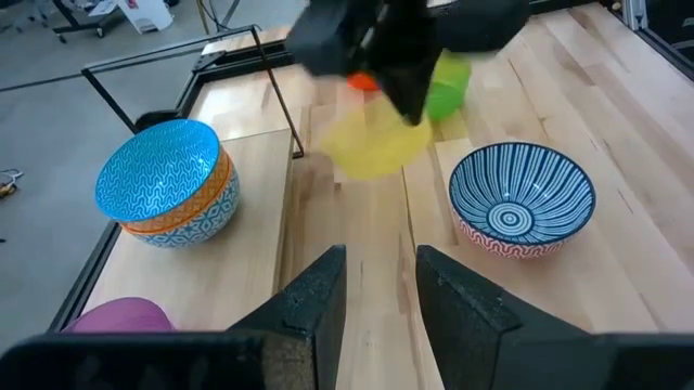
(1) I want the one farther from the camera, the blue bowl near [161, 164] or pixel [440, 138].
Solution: pixel [440, 138]
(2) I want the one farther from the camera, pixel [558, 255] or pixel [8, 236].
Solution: pixel [8, 236]
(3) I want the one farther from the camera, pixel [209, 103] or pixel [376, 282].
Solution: pixel [209, 103]
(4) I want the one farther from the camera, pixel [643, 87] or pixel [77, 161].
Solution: pixel [77, 161]
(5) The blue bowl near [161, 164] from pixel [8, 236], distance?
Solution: 2.364 metres
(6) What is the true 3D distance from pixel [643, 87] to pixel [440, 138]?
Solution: 0.265 metres
